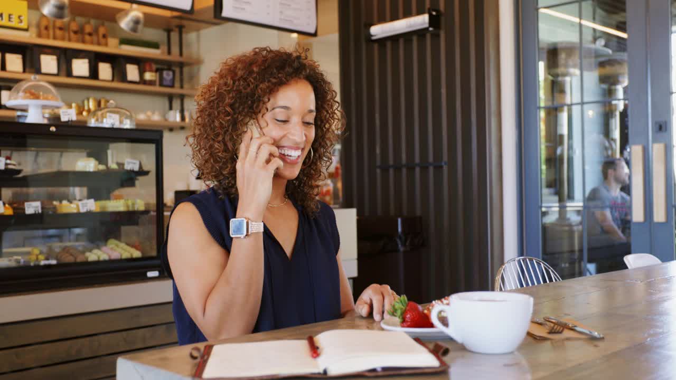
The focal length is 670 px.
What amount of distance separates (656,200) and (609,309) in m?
2.63

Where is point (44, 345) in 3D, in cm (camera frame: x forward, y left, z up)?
(283, 124, -65)

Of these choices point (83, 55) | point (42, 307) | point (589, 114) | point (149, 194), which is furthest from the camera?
point (83, 55)

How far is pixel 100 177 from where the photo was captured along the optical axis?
324 centimetres

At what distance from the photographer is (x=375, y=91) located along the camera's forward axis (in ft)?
16.4

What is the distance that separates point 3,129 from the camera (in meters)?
2.89

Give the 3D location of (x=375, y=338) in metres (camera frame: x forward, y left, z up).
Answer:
(1.01, -0.06, -0.22)

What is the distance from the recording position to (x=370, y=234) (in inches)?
177

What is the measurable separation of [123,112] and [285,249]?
214cm

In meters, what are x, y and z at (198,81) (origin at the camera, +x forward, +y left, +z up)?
(7.09, 1.47, 1.14)

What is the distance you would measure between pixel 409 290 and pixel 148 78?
361 centimetres

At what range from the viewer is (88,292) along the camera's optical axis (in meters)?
2.97

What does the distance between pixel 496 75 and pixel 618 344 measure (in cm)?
347

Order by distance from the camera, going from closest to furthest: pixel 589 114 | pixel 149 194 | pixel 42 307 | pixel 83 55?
pixel 42 307 → pixel 149 194 → pixel 589 114 → pixel 83 55

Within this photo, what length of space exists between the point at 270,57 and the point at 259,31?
5.27 metres

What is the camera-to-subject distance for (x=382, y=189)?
496cm

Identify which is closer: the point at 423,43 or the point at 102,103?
the point at 423,43

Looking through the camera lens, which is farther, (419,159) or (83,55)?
(83,55)

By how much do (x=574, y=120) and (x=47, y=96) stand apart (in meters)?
3.03

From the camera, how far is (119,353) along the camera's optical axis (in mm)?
3037

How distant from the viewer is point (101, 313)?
9.88 ft

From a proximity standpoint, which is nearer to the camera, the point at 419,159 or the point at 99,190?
the point at 99,190

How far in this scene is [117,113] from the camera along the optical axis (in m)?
3.48
